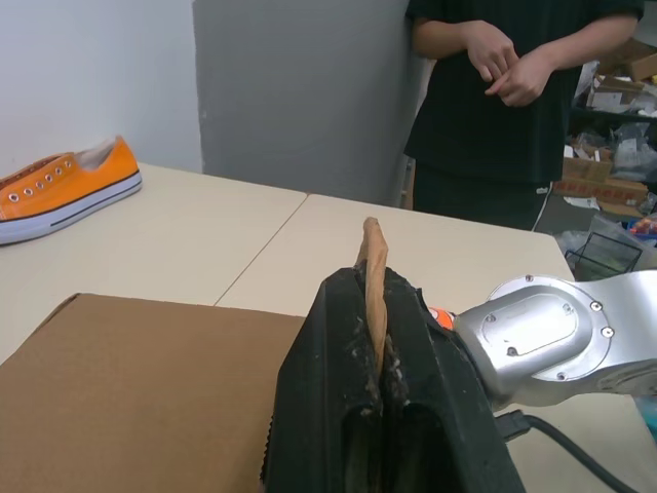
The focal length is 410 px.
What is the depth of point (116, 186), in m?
0.580
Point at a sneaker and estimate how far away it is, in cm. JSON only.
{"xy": [58, 190], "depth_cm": 51.4}
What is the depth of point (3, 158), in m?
0.544
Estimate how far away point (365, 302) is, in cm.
7.1
